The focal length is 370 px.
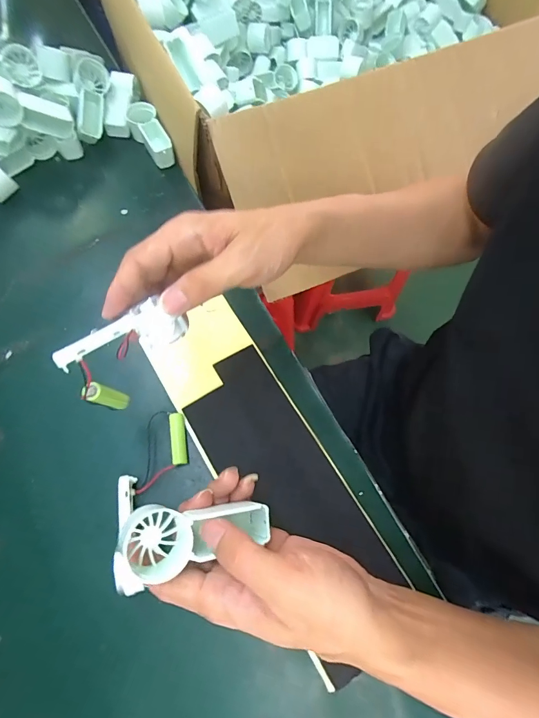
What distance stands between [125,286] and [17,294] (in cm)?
26.4

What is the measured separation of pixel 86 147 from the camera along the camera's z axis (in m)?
0.516

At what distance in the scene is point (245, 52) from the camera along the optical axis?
671 mm

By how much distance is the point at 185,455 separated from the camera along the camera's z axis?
359mm

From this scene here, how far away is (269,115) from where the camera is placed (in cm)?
39.8

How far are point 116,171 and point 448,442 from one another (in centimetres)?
53.8

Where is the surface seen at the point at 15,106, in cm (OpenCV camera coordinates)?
(-30.1, -29.9, 43.7)

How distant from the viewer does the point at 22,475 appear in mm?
355

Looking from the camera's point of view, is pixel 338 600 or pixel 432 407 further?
pixel 432 407

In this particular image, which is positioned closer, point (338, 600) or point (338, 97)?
point (338, 600)

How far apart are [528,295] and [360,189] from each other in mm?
267

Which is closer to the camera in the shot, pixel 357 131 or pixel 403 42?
pixel 357 131

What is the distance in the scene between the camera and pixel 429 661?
214 millimetres

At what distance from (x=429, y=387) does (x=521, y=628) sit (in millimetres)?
217

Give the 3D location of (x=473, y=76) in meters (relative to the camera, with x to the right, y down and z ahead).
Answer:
(0.238, -0.330, 0.430)

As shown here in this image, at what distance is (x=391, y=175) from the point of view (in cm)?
45.9

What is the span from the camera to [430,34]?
2.299ft

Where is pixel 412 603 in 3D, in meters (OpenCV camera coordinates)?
(0.095, 0.162, 0.244)

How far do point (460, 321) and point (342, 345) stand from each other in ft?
3.163

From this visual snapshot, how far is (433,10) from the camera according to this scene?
714 mm

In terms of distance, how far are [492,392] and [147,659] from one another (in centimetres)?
37.5

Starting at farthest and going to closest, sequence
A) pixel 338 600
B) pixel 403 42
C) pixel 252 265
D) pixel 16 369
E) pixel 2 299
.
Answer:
pixel 403 42
pixel 2 299
pixel 16 369
pixel 252 265
pixel 338 600

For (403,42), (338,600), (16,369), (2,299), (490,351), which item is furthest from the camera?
(403,42)
